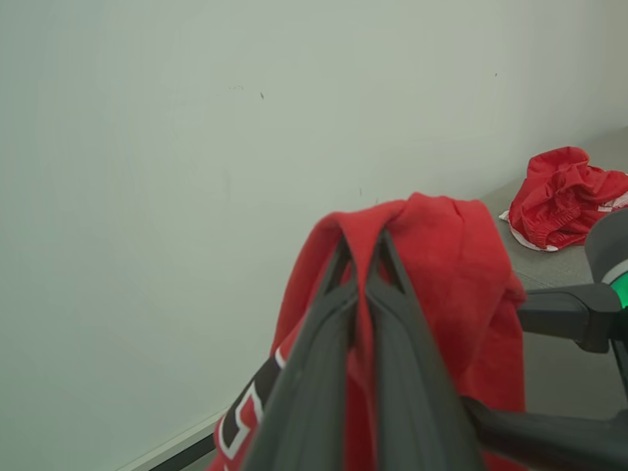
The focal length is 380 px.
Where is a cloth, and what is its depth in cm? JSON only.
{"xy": [572, 191], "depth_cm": 52.4}
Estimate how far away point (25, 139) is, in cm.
42.4
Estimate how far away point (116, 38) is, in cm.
44.8
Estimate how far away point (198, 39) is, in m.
0.50
